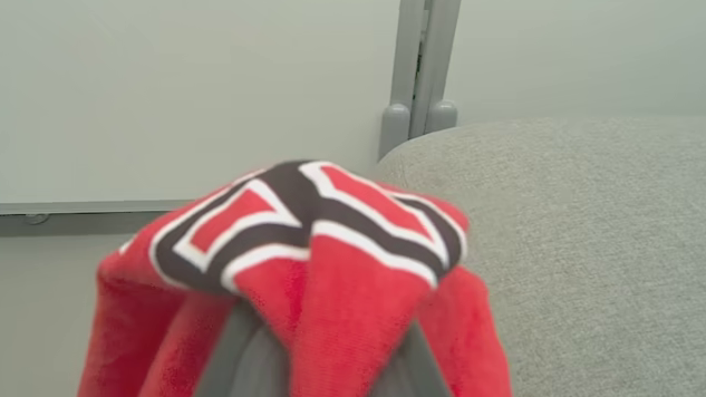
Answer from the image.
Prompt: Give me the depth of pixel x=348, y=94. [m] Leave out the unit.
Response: 0.749

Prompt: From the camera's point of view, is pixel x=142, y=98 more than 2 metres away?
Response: no

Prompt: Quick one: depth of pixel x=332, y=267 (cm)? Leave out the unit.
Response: 7.6

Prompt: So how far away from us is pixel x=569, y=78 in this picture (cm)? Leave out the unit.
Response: 78.8

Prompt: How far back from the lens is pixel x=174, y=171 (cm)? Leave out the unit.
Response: 78.0

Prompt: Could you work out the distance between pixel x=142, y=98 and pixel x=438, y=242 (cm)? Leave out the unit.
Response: 70.0

